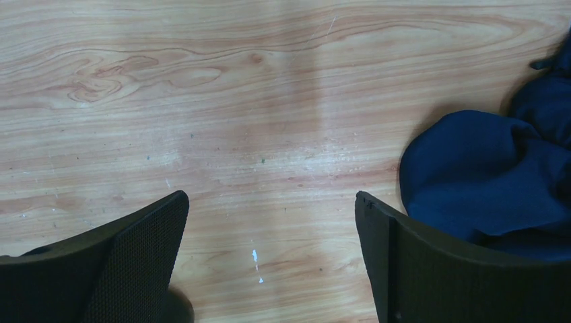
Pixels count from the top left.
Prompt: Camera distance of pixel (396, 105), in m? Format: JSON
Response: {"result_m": 0.253}

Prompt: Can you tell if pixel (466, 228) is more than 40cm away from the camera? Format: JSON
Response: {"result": false}

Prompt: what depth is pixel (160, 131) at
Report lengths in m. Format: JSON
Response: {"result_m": 0.253}

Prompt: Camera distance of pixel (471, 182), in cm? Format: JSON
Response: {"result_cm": 22.6}

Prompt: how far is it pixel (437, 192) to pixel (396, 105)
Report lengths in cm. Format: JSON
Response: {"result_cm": 8.1}

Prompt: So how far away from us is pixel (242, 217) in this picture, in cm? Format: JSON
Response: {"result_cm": 28.3}

